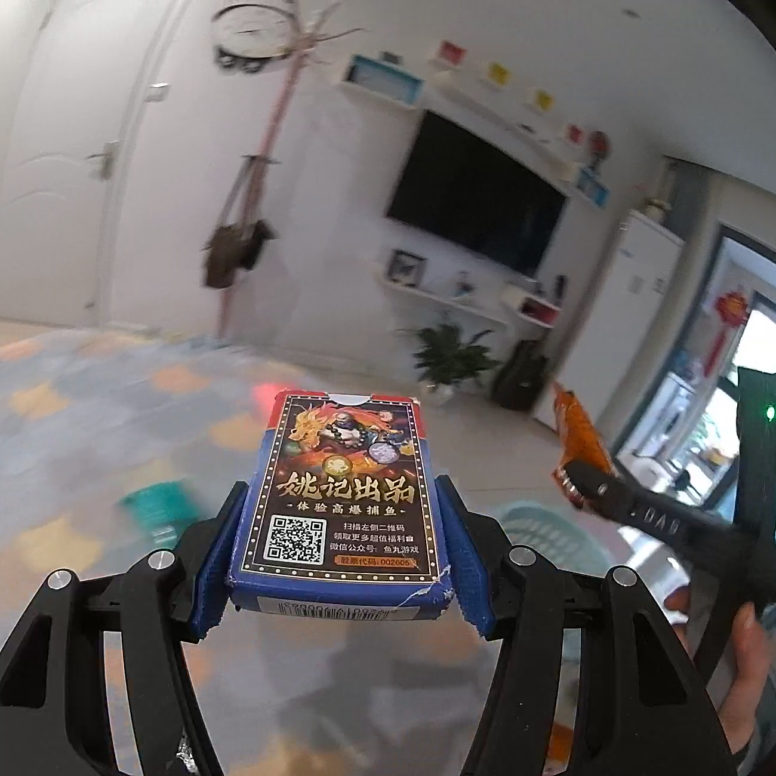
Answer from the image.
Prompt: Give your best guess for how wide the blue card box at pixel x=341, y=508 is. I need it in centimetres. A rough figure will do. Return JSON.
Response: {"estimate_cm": 5}

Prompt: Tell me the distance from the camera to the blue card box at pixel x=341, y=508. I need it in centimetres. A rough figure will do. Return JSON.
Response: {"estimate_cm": 10}

